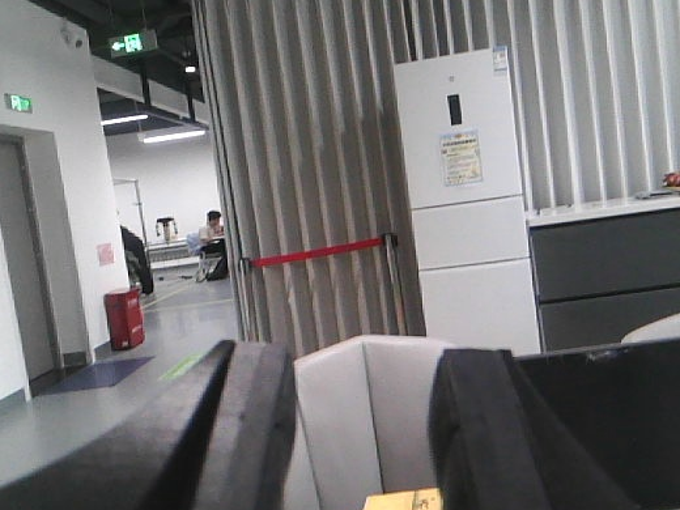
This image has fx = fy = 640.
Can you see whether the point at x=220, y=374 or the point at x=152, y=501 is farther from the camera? The point at x=220, y=374 is deeper.
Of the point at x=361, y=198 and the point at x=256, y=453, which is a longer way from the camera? The more distant is the point at x=361, y=198.
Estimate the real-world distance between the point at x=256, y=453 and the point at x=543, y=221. It's about 3.5 metres.
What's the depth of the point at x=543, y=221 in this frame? 3.4 metres.
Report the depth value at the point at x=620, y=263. Approximately 3.4 metres.
